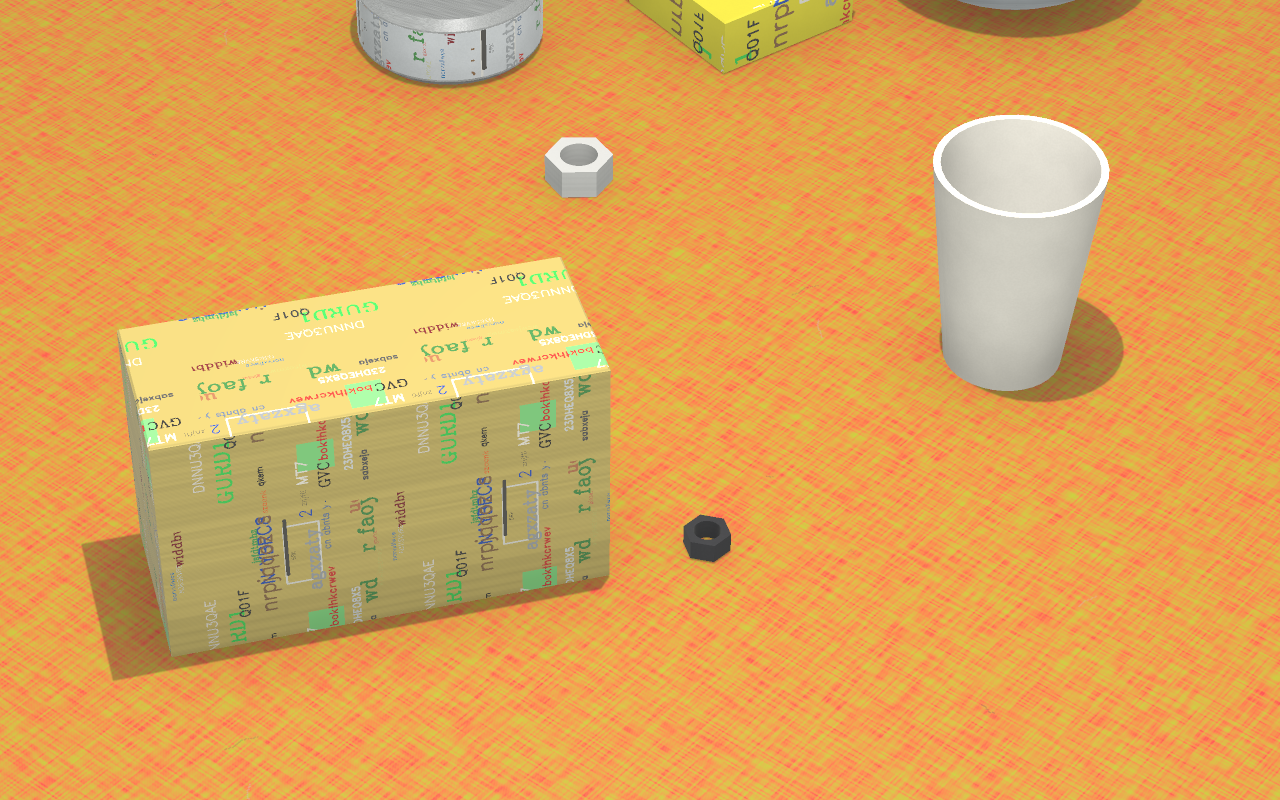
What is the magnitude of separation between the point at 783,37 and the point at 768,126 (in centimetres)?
6.1

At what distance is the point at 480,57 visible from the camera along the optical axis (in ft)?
4.89

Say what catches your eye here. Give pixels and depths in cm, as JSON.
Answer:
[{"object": "cup", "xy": [1012, 255], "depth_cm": 128.6}]

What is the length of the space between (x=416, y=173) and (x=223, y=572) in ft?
0.99

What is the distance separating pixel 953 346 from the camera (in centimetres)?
133.8

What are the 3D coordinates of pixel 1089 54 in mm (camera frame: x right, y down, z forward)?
(206, -158, 1525)

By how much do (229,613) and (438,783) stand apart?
0.345 ft

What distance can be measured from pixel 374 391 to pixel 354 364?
0.056 ft

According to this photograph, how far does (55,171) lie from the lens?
4.749 ft

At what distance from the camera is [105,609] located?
4.058 feet

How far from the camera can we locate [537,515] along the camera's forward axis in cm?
122.3

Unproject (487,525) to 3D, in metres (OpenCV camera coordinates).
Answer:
(-0.056, 0.046, 1.219)

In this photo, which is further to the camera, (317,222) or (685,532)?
(317,222)

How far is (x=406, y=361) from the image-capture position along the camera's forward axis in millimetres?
1190

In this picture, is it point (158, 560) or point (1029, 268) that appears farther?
point (1029, 268)

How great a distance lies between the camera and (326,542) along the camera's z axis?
120.3cm

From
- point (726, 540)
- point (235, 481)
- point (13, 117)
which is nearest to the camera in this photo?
point (235, 481)

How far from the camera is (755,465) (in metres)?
1.30
